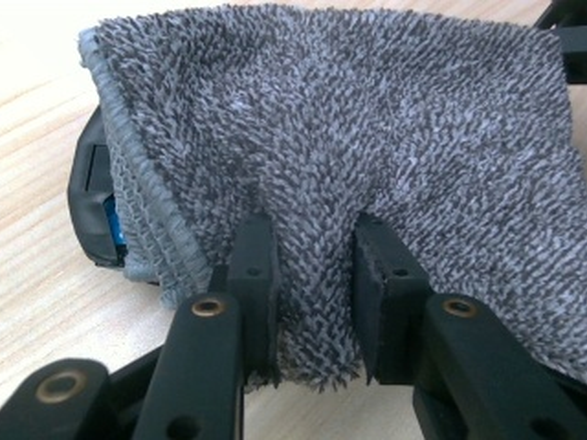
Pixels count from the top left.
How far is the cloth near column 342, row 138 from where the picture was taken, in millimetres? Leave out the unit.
97
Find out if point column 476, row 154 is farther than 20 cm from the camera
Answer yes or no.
No.
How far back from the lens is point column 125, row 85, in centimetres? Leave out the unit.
9.2
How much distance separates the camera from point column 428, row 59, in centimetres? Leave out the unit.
10.5
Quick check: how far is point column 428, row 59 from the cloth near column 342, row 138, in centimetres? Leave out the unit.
3.3
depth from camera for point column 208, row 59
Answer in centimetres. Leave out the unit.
9.9
